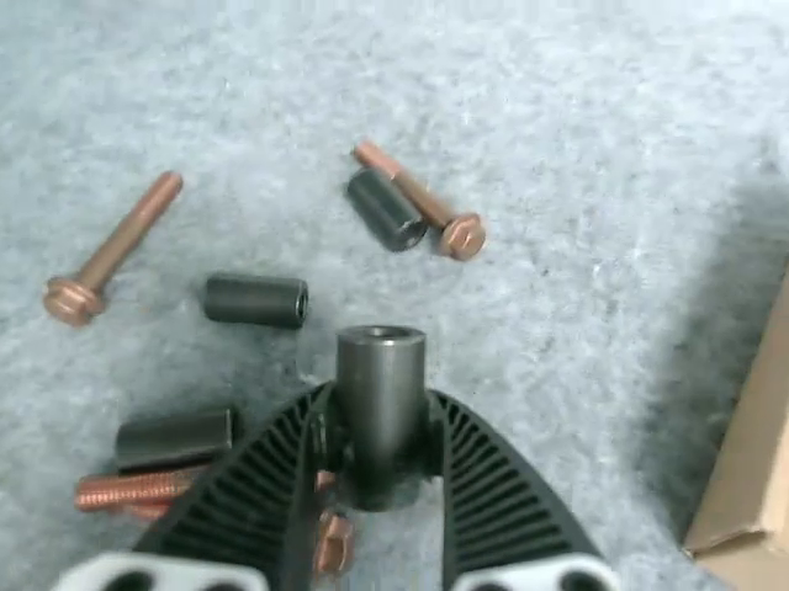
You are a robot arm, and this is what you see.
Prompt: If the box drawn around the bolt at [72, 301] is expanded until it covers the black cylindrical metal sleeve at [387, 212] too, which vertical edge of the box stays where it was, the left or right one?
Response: left

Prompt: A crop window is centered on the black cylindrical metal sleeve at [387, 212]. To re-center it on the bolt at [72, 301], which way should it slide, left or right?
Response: left

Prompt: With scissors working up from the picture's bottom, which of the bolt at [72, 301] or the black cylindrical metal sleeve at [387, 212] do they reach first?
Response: the bolt

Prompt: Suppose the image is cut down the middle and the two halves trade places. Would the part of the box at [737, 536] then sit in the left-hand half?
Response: yes

